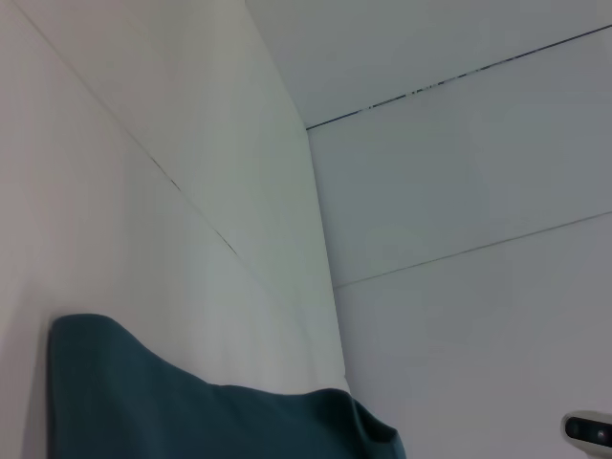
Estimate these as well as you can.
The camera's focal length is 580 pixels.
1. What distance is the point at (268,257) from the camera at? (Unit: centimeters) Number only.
72.4
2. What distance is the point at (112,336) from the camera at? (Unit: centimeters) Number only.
33.2
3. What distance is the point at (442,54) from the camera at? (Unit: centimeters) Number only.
116.8
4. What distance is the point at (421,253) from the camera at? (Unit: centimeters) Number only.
107.7
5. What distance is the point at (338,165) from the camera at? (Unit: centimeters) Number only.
122.6
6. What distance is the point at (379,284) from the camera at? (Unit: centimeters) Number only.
107.4
